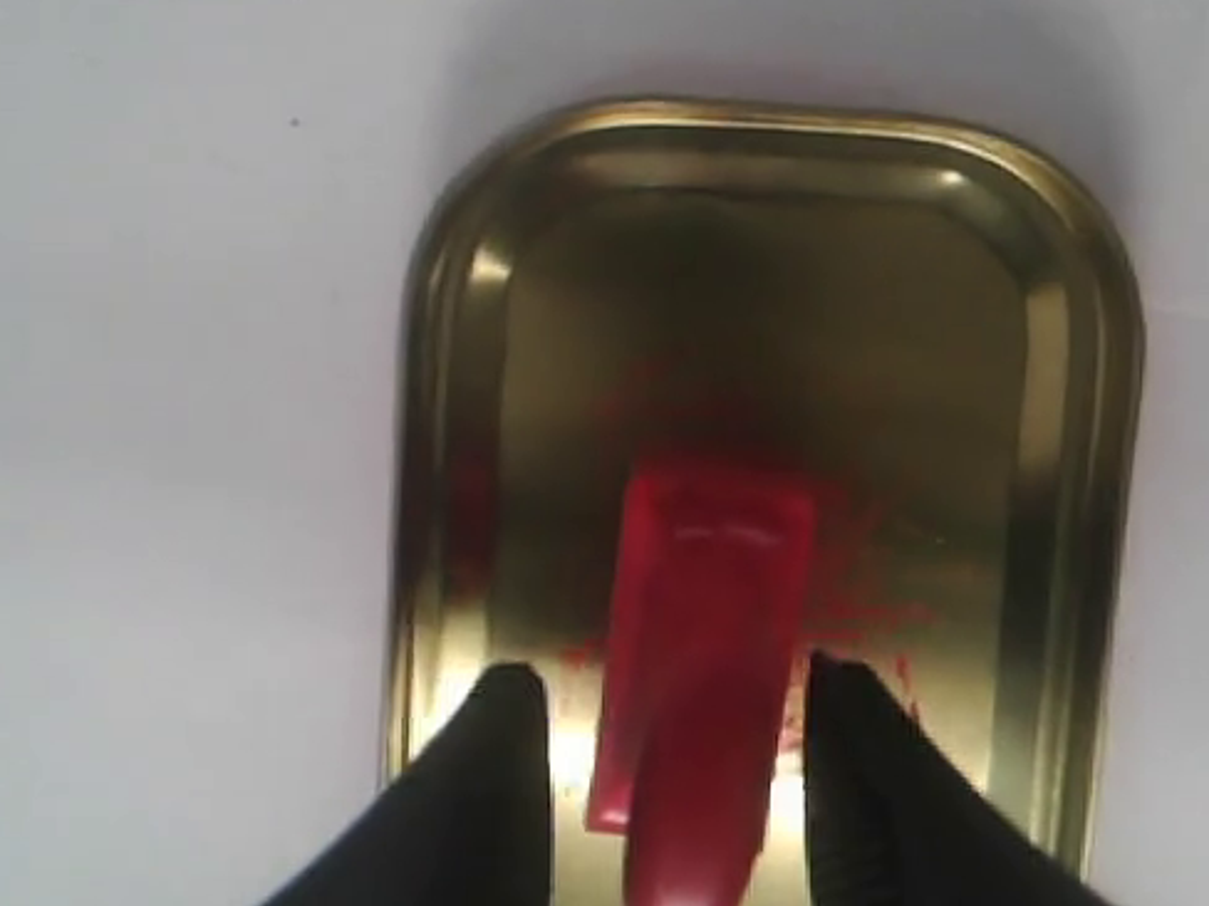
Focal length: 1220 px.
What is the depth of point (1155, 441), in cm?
15.6
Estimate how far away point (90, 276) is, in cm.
16.3
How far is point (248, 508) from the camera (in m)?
0.17
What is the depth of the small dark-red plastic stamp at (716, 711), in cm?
12.9
